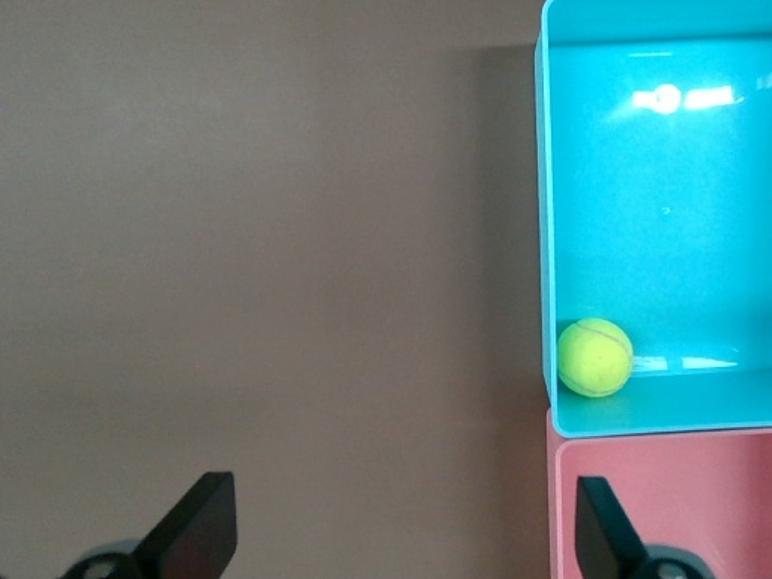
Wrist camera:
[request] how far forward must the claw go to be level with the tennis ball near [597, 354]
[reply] 0.316 meters
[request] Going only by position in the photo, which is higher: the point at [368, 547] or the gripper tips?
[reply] the gripper tips
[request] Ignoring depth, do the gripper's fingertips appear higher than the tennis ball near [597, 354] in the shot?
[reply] no
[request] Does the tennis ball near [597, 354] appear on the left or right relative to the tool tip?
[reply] right
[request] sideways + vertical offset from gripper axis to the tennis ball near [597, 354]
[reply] 0.137 meters right; 0.041 meters down
